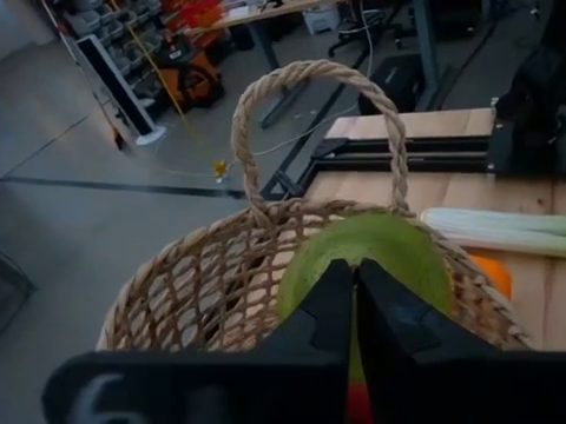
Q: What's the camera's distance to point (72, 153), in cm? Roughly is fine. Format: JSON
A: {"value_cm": 402}
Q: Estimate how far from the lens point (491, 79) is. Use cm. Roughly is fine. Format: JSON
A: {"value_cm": 216}
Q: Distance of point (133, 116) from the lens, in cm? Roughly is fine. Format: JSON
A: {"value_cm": 363}
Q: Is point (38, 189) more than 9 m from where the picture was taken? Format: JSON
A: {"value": false}
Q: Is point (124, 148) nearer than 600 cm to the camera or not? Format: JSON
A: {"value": true}
